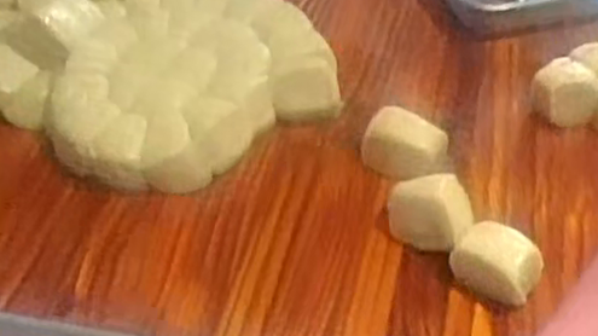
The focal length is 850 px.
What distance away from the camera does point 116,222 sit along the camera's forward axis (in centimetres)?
71.0

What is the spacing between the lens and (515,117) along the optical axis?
782mm

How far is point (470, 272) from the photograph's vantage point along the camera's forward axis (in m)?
0.65

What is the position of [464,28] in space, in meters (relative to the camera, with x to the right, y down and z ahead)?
(0.177, -0.149, 0.903)

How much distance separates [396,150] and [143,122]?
0.732ft

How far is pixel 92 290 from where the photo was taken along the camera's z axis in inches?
25.93

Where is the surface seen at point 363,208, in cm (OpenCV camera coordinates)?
(5.4, 3.4, 71.2)

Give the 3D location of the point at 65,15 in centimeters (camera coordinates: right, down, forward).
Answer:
(-22.1, -14.5, 81.0)

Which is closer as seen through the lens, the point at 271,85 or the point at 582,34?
the point at 271,85

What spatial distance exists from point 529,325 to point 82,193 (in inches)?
15.18

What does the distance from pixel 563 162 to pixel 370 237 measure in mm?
204

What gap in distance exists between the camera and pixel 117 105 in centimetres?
75.7

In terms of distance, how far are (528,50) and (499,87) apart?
5.16 inches

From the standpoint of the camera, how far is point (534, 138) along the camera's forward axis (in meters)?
0.78

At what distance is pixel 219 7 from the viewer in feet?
2.81

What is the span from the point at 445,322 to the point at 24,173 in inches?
14.95

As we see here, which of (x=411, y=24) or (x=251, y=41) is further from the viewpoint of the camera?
(x=411, y=24)

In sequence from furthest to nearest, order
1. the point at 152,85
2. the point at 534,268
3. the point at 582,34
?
the point at 582,34 → the point at 152,85 → the point at 534,268

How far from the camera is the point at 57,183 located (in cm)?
74.1

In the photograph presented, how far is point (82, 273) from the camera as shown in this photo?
672mm

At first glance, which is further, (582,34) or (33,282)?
(582,34)

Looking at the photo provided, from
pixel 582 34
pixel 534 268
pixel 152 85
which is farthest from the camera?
pixel 582 34

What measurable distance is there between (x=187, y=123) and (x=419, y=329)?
0.27m
